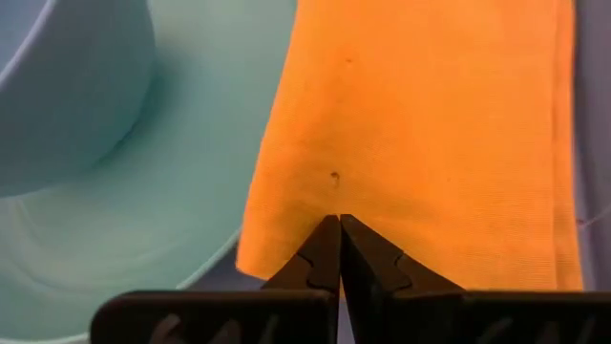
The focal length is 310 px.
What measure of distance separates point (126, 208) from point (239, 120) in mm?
76

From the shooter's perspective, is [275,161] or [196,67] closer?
[275,161]

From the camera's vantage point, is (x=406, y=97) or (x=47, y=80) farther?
(x=406, y=97)

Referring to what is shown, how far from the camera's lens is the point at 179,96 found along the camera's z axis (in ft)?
0.572

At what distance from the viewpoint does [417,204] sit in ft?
0.388

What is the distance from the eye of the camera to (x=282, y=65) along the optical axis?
0.519 ft

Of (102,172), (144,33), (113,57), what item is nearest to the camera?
(113,57)

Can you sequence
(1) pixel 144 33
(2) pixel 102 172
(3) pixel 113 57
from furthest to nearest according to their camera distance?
(2) pixel 102 172, (1) pixel 144 33, (3) pixel 113 57

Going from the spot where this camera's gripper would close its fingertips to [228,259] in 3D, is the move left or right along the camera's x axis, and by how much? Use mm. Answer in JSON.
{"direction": "left", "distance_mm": 46}

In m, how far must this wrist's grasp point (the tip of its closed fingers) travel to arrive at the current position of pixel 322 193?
0.016

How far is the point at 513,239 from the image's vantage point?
109 mm

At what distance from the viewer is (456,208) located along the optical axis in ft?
0.381

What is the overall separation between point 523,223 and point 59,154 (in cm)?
17.7

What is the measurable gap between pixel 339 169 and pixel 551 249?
0.259ft

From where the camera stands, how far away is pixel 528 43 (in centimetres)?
12.8

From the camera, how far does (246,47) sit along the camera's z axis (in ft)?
0.559

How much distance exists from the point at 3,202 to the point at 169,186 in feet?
0.368

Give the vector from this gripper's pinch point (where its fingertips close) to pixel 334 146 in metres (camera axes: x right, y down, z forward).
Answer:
(0.001, -0.029, 0.016)

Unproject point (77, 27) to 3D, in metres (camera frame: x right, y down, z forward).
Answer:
(-0.076, -0.048, 0.101)

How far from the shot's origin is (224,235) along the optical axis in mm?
139

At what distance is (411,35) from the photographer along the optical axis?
0.140 m

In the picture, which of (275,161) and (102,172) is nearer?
(275,161)

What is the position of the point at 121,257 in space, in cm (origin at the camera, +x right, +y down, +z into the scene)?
(-9.3, 4.2, 15.3)

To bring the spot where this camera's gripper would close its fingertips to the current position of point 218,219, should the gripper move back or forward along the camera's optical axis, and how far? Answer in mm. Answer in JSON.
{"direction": "forward", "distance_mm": 34}

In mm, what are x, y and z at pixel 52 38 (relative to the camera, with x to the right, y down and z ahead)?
(-78, -41, 94)

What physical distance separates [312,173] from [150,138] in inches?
4.08

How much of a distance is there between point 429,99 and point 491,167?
0.037 metres
